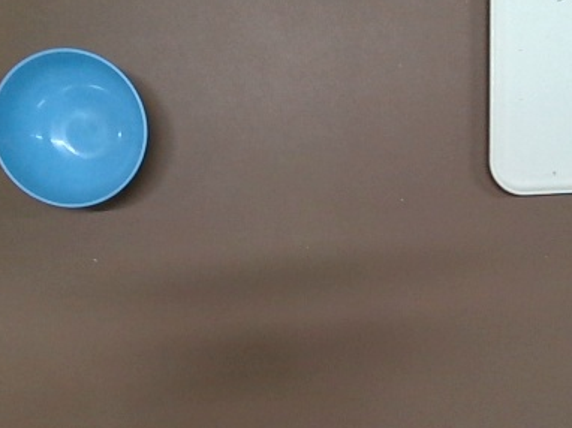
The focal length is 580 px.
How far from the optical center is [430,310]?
0.567 m

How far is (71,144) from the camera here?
0.539 metres

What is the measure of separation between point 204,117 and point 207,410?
0.289 metres

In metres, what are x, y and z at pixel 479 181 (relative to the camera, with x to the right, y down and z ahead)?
(0.186, -0.031, 0.553)

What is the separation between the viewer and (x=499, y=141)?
0.548 meters

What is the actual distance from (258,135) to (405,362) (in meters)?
0.266

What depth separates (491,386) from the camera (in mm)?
575

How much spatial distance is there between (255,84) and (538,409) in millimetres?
428

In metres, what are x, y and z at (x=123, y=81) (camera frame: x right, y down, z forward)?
(-0.138, -0.113, 0.497)

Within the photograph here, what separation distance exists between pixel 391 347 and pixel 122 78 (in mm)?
355

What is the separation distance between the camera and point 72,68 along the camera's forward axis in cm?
50.8

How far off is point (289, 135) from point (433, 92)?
0.141 m

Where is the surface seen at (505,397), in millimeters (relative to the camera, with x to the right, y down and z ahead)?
(222, 185, 576)

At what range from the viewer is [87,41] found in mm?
538

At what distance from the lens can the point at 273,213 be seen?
1.824 ft

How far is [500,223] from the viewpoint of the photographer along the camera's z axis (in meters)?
0.558

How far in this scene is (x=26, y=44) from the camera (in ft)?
1.766

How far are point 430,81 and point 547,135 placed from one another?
12.3cm
